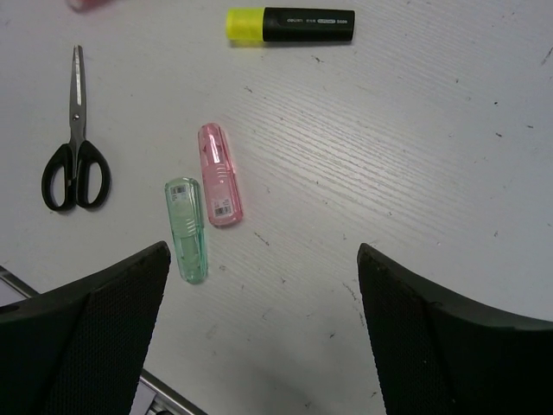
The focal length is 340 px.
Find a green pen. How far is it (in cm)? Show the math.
Location: (181, 190)
Endpoints: (181, 178), (192, 282)
Span in the image = √((192 − 181)² + (282 − 178)²) = 105 px
Real span ≈ 8.4 cm
Distance = focal length × real span ÷ span in the image = 340 × 8.4 ÷ 105 = 27.2 cm
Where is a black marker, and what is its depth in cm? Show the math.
Location: (263, 23)
Endpoints: (226, 24), (353, 24)
Span in the image = 353 − 226 = 127 px
Real span ≈ 10.3 cm
Distance = focal length × real span ÷ span in the image = 340 × 10.3 ÷ 127 = 27.6 cm
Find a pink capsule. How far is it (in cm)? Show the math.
Location: (223, 205)
Endpoints: (207, 123), (227, 224)
Span in the image = √((227 − 207)² + (224 − 123)²) = 103 px
Real span ≈ 8.6 cm
Distance = focal length × real span ÷ span in the image = 340 × 8.6 ÷ 103 = 28.4 cm
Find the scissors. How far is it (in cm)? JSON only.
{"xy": [75, 156], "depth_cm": 30.3}
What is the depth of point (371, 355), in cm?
25.0
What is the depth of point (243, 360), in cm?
26.5
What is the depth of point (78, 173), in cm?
29.7
